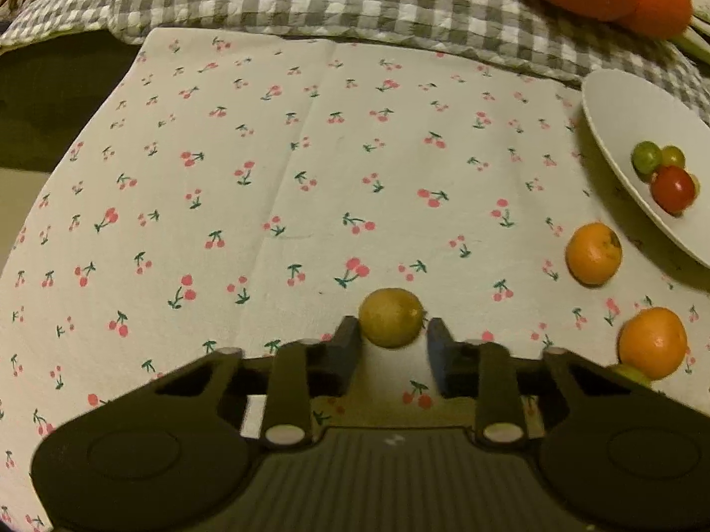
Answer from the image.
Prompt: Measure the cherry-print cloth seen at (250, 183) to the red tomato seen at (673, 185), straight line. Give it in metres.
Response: 0.291 m

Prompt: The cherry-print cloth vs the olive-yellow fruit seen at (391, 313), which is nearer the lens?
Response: the olive-yellow fruit

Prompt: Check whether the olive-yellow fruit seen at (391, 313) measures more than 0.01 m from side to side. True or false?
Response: true

